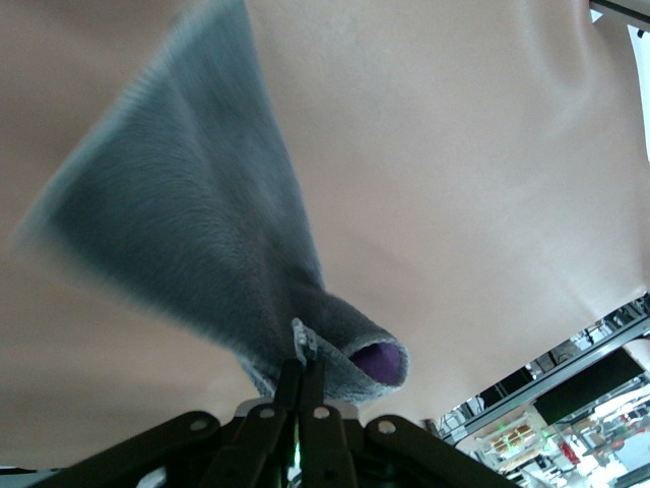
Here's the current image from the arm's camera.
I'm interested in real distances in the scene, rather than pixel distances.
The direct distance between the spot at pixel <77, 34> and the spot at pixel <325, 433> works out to 35 centimeters.
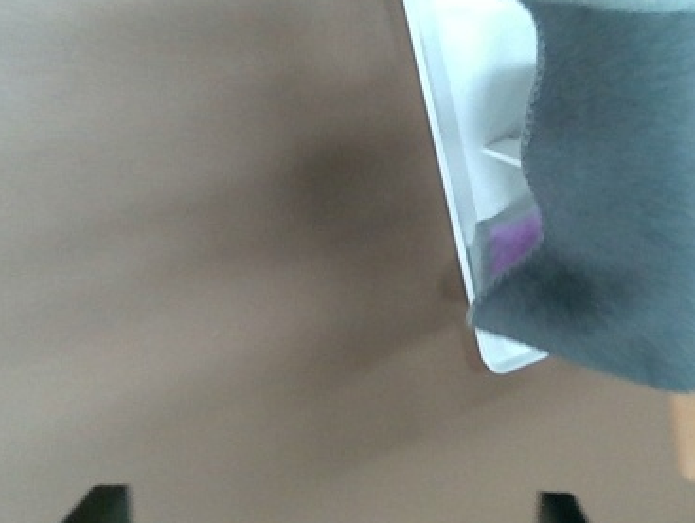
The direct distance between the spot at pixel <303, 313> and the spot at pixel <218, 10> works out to 14 centimeters.
